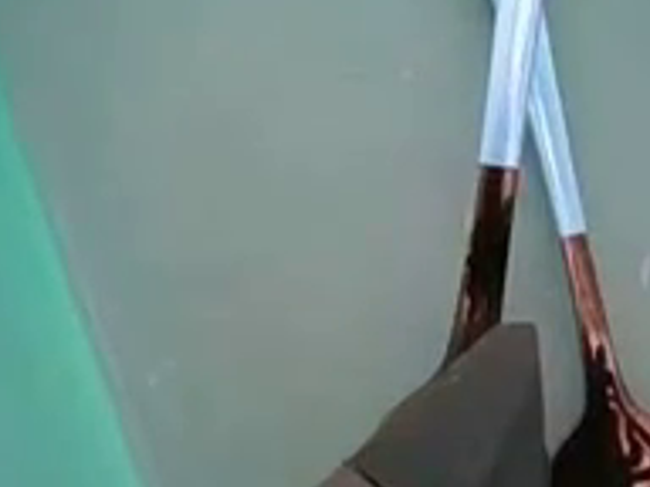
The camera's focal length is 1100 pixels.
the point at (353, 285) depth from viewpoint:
157 millimeters.
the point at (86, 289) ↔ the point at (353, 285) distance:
36 millimeters.
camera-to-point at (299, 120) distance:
165 millimeters.
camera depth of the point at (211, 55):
169 millimeters.
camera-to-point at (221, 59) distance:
169 millimeters.
